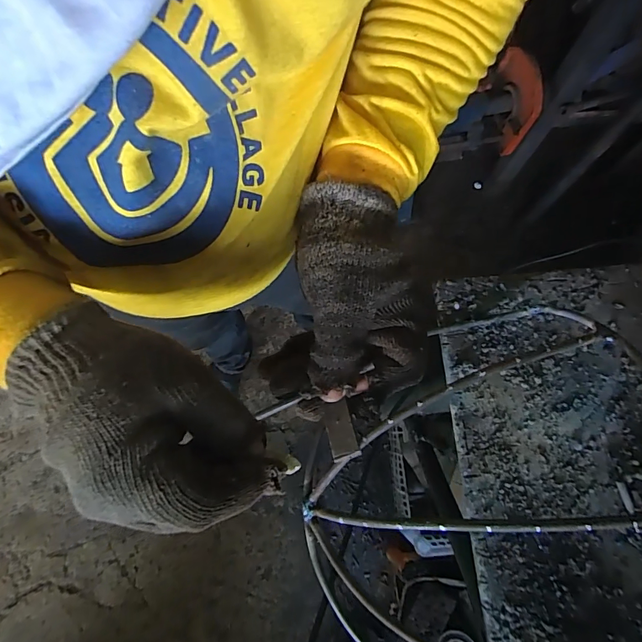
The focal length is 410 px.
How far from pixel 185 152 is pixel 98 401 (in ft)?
0.442

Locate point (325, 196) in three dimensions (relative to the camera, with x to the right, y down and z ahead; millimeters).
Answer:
(3, -76, 252)

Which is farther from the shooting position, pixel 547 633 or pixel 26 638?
pixel 26 638

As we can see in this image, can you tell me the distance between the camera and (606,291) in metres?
0.318

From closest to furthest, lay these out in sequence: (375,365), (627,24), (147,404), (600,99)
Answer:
(147,404) < (375,365) < (627,24) < (600,99)

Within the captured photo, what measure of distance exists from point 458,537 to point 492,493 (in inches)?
9.74

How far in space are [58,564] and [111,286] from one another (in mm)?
1144

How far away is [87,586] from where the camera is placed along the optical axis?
3.420ft

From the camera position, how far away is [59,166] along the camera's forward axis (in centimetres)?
21.4

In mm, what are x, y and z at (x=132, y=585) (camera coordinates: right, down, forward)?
(-476, 668, 1046)

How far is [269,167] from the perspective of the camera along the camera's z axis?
24.9 centimetres

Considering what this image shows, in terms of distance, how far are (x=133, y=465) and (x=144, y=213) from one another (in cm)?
13.0

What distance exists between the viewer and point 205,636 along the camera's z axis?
102.3 centimetres

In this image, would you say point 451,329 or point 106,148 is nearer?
point 106,148

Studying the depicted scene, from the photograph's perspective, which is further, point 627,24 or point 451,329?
point 627,24

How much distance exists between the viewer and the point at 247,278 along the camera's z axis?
0.316 m

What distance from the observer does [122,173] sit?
8.11 inches

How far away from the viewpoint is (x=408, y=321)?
9.66 inches

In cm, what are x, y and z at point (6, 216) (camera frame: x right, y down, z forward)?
(-18.6, -6.2, 24.6)

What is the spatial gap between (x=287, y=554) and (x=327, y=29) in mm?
1137

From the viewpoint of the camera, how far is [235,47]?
17.2cm

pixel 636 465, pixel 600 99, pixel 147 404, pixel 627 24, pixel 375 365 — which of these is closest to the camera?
pixel 147 404

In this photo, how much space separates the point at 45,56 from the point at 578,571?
1.294ft
